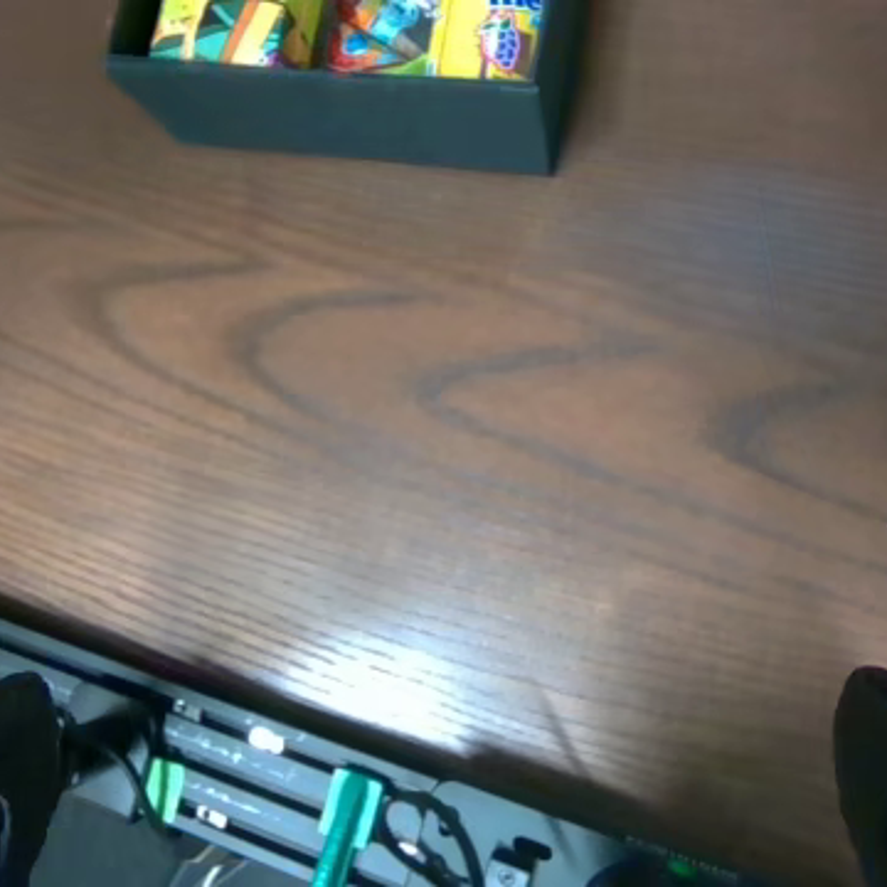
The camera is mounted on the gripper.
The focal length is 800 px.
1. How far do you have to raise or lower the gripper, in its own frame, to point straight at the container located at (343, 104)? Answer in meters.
The TCP, moving up or down in the gripper's own frame to center on the container located at (343, 104), needs to go 0.060 meters up.
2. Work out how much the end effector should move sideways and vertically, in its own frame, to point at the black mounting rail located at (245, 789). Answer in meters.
Move the gripper 0.086 meters left and 0.219 meters down.
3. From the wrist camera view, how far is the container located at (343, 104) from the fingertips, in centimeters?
31.8 centimeters.
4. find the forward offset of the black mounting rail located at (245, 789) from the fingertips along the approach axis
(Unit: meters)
0.187 meters from the fingertips.
